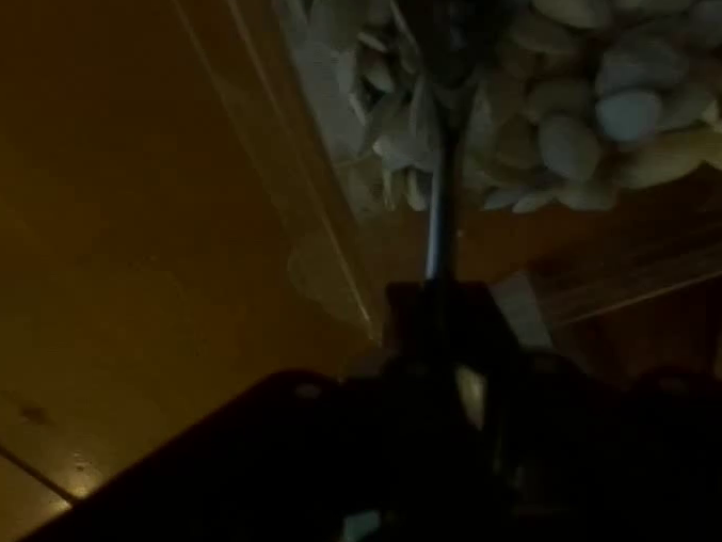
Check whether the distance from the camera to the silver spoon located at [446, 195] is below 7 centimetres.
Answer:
no
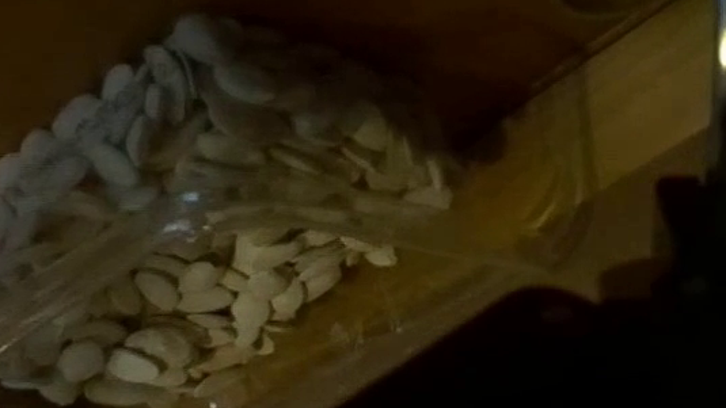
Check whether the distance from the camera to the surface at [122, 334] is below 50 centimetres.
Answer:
yes
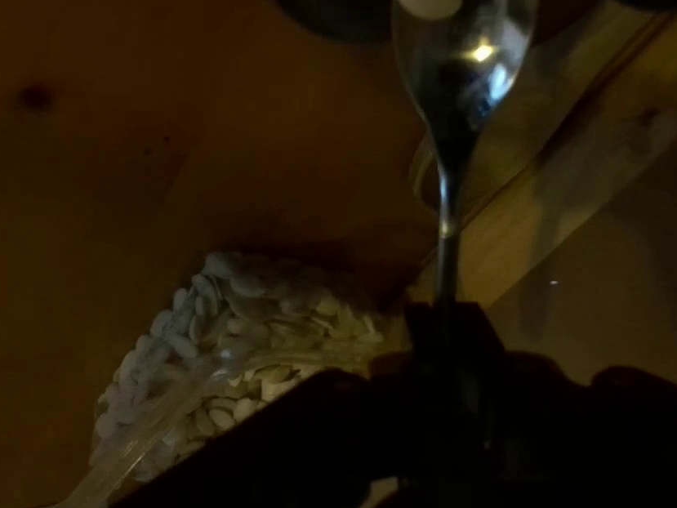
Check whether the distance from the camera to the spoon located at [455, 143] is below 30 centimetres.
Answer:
yes
